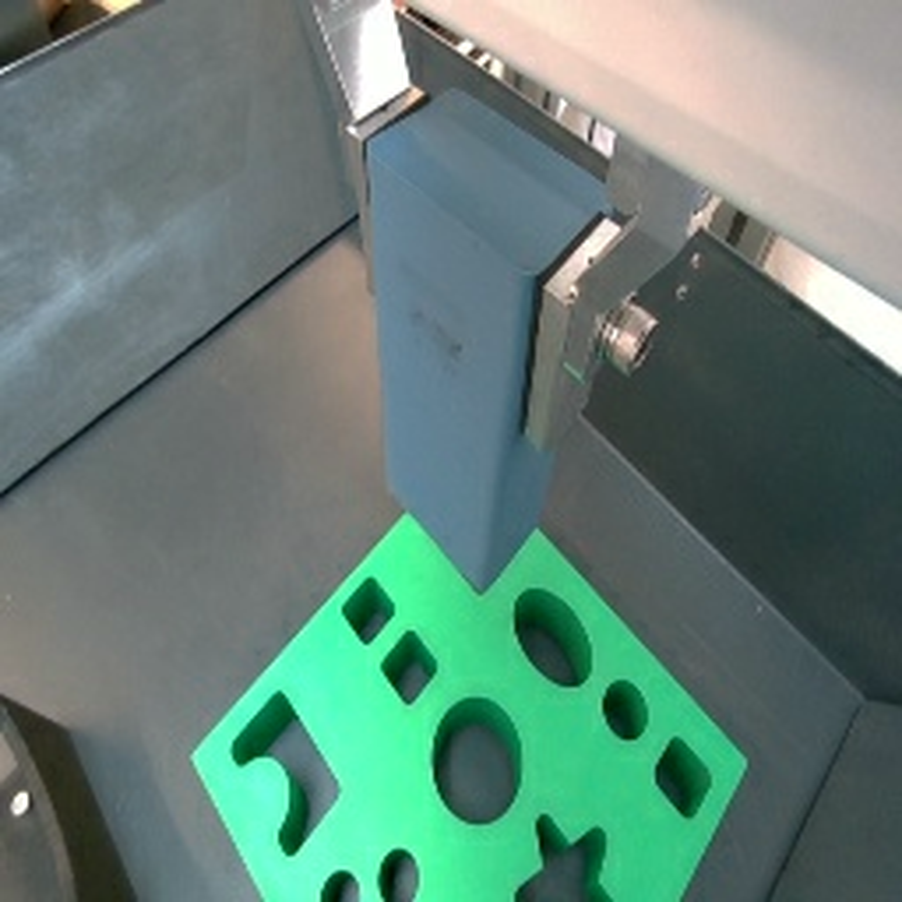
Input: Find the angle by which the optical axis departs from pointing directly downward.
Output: Around 33 deg
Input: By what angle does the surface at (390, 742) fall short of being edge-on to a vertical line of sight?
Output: Around 90 deg
